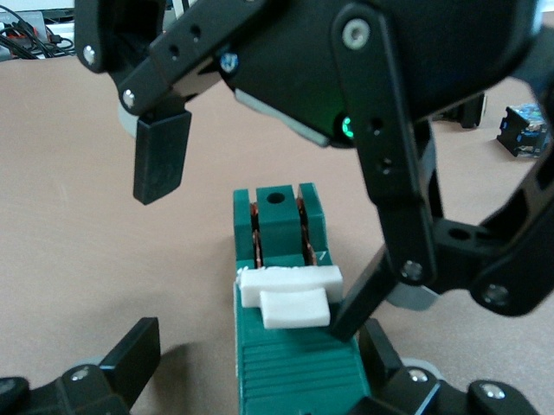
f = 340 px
In this picture, the green terminal block is left of the gripper or right? -> Right
